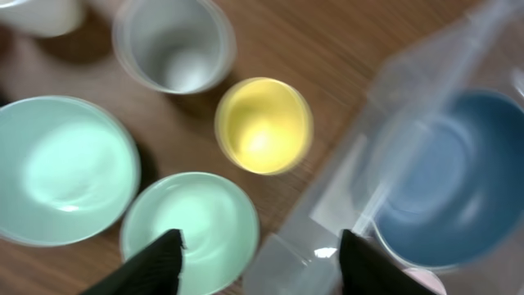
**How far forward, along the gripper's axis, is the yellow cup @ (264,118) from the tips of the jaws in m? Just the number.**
0.202

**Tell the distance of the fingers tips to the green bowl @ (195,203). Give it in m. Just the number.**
0.204

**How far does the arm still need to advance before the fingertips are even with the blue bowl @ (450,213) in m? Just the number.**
0.205

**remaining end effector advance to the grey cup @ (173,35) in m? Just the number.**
0.211

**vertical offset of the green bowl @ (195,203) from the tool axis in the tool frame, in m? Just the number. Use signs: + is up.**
-0.106

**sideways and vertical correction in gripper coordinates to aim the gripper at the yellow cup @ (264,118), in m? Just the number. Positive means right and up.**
(+0.002, -0.026)

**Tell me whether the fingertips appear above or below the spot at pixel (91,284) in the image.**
above

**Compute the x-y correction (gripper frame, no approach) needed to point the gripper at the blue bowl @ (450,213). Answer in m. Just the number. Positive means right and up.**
(+0.249, -0.159)

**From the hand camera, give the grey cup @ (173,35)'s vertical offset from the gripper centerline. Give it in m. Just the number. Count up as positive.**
+0.057

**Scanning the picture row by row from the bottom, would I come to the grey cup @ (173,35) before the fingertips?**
no

